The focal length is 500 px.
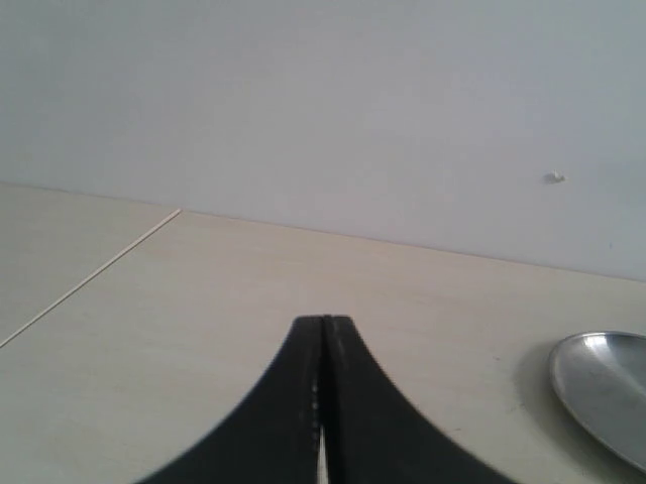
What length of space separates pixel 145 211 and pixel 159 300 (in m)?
0.264

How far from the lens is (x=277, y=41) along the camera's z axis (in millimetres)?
618

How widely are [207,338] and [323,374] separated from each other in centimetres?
40.8

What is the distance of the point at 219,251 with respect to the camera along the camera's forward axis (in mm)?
651

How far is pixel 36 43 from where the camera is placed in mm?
685

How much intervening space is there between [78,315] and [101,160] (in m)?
0.320

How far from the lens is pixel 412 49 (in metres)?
0.591

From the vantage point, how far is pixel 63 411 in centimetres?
38.6

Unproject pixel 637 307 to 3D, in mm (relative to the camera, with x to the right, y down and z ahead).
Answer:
(369, 102, 586)

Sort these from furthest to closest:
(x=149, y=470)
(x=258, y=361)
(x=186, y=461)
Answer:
(x=258, y=361) > (x=149, y=470) > (x=186, y=461)

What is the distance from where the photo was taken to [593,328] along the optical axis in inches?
21.21

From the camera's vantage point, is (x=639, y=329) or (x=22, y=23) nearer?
(x=639, y=329)

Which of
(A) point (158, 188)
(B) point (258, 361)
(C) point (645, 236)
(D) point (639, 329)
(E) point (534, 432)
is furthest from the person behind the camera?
(A) point (158, 188)

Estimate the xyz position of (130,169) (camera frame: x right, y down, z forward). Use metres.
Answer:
(-0.286, -0.074, 0.748)

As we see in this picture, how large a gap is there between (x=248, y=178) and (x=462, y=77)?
1.043 ft

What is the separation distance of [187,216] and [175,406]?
15.68 inches

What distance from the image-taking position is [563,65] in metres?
0.567

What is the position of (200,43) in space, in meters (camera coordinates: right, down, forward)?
(-0.155, -0.225, 0.639)

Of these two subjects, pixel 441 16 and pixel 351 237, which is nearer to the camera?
pixel 441 16

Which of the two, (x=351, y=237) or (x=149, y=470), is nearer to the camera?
(x=149, y=470)

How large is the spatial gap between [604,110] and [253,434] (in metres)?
0.631

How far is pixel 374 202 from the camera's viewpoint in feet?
2.264

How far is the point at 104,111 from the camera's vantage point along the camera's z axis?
0.711 m
